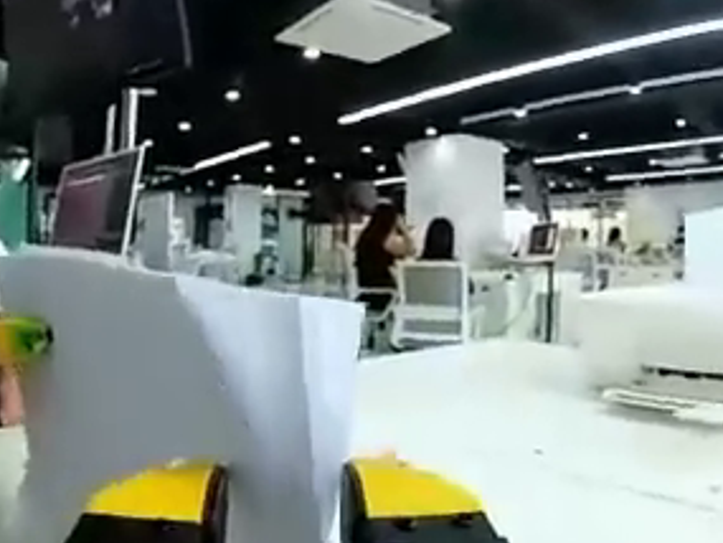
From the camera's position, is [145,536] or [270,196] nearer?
[145,536]

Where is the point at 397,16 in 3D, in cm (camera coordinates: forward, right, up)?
(325.3, 27.7, 167.4)

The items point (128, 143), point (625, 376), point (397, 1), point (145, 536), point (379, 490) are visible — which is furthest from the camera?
point (397, 1)

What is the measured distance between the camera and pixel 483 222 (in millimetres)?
6114

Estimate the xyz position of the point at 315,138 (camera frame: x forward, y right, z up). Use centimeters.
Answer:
(549.5, -46.8, 140.3)

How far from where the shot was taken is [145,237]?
392.6cm

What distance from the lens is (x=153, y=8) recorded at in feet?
2.495

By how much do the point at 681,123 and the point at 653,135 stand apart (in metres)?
0.444

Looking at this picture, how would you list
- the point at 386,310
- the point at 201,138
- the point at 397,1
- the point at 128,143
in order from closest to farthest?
the point at 128,143 < the point at 397,1 < the point at 386,310 < the point at 201,138

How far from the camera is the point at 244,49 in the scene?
14.204 feet

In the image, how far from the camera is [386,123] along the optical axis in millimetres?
5727

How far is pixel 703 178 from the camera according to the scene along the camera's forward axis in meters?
5.522

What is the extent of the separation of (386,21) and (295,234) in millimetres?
2673

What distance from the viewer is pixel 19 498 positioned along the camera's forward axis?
0.338m

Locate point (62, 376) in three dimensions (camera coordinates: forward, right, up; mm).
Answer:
(254, -160, -61)

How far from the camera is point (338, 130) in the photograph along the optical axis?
5.561 m

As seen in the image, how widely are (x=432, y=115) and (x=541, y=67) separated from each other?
5.300 ft

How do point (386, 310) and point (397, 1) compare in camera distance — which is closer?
point (397, 1)

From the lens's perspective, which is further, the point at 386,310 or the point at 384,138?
the point at 384,138

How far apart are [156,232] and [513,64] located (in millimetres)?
3451

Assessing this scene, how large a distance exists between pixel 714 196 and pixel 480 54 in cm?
347.9

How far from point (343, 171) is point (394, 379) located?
493.3 centimetres

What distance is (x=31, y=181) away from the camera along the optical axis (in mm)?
1484
